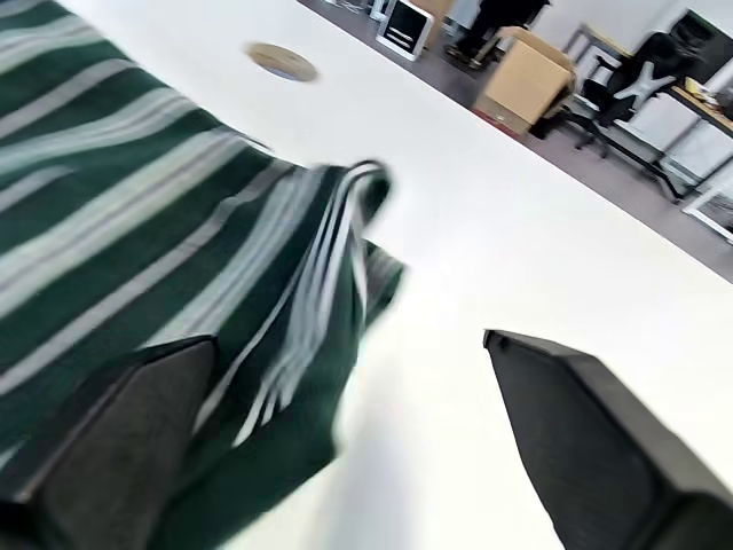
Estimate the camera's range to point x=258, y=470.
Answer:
87 mm
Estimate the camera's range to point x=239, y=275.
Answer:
116 mm
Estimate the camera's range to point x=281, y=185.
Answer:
145 mm
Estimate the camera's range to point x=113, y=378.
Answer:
63 mm
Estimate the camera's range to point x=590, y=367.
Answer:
64 mm
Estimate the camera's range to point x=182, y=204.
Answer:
126 mm
